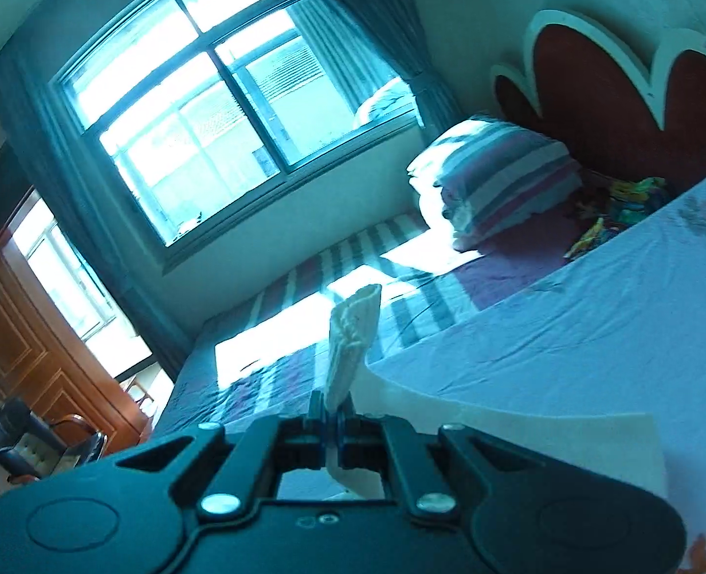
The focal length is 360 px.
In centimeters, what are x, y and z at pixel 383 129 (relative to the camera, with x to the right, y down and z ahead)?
(16.4, -81.8, 177.5)

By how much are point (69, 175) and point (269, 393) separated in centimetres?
172.1

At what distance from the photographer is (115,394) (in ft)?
7.850

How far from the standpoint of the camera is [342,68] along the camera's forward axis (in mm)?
1758

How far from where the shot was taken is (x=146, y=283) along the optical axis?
1.921 m

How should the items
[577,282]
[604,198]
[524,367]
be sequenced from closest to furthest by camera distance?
[524,367] → [577,282] → [604,198]

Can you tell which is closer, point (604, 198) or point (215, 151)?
point (604, 198)

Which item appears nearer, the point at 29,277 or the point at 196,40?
the point at 196,40

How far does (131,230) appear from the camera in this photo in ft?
5.932

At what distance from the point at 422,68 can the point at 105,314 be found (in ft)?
14.136

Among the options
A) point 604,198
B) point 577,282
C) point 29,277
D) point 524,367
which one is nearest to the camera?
point 524,367

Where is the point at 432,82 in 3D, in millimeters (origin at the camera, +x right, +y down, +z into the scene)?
(400, -1004, 1563)

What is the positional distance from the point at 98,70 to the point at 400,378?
242.6cm

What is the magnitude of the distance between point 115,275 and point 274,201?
100.5 cm

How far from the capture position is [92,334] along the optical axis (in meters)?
3.729

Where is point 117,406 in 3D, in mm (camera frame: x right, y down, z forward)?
(-1860, 915, 2339)

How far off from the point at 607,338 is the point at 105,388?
3079mm

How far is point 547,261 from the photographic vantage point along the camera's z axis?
0.911 m

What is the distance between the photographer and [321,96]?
1837mm

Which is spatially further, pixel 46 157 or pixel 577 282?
pixel 46 157

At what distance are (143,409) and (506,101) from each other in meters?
3.457

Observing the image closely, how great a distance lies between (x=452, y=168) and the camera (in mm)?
1172

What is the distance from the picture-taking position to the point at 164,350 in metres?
1.921
